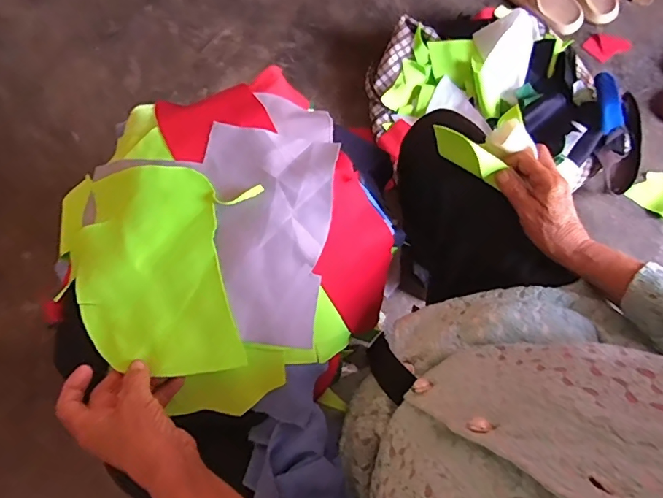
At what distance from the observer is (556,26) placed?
97.3 cm

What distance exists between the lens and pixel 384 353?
18.75 inches

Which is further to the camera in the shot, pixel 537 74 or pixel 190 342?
pixel 537 74

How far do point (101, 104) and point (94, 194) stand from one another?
63.4cm

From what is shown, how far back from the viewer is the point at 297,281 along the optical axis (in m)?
0.45

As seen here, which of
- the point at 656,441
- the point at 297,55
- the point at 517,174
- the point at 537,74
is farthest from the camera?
the point at 297,55

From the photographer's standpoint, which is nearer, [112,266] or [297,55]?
[112,266]

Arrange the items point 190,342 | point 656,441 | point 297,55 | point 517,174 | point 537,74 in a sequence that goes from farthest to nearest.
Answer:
point 297,55 → point 537,74 → point 517,174 → point 190,342 → point 656,441

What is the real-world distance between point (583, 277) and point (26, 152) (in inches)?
44.56

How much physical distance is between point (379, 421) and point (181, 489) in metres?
0.18

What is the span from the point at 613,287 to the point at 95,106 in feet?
3.38

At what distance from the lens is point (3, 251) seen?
0.97 m

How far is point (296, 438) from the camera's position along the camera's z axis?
1.504 ft

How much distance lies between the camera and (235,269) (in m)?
0.44

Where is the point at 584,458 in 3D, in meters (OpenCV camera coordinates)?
(0.122, 0.101, 0.222)

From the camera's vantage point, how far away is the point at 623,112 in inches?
35.33

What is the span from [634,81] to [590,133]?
256 millimetres

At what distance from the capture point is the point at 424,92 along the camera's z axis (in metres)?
0.92

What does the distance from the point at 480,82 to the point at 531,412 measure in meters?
0.76

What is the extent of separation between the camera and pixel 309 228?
1.494 feet

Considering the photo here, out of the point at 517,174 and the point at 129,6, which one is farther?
the point at 129,6

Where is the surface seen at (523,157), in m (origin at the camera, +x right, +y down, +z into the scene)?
(0.200, -0.095, 0.480)

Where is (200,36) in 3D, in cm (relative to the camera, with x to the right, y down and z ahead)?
(-28.5, -46.0, 102.9)
